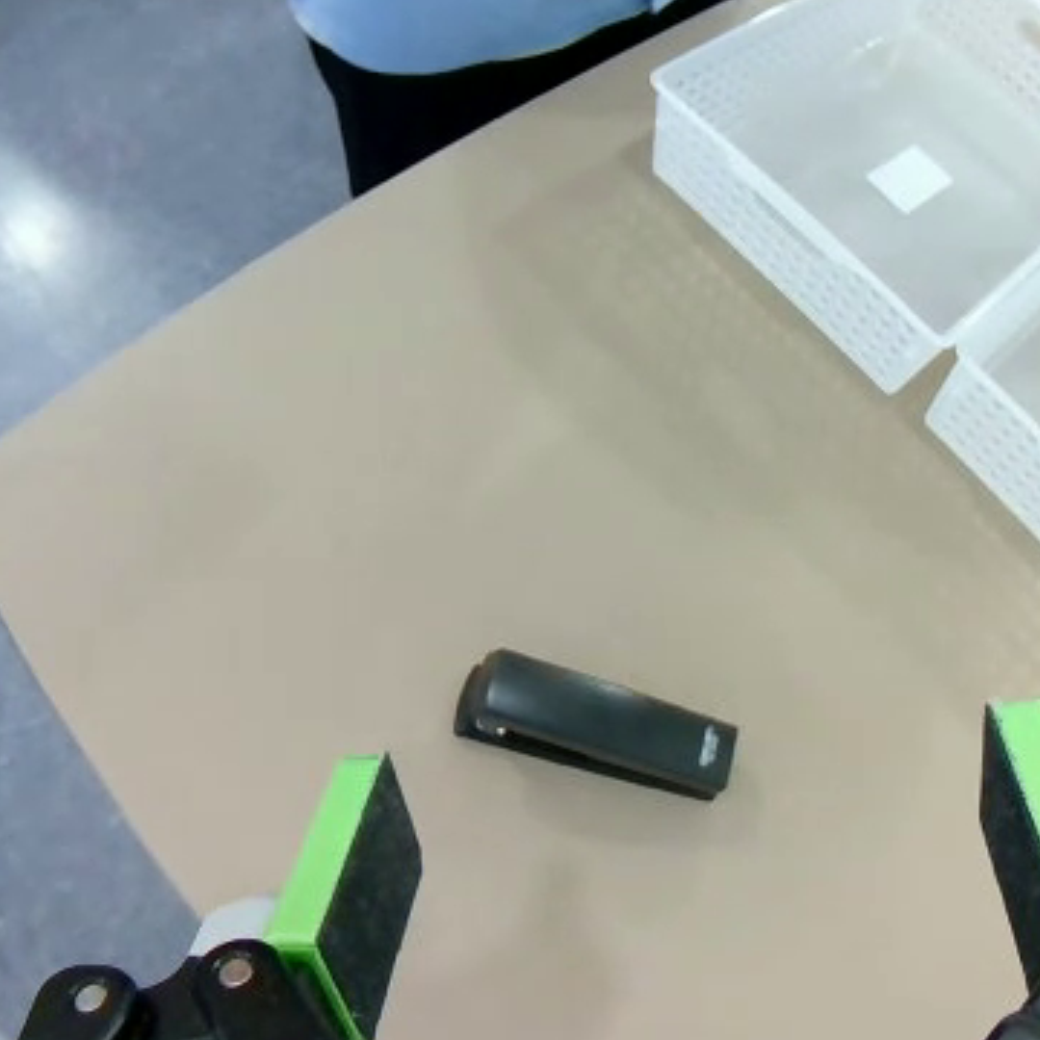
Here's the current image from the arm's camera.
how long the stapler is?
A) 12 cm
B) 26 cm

A

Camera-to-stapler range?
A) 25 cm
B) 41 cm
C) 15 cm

B

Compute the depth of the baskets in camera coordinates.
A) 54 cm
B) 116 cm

A

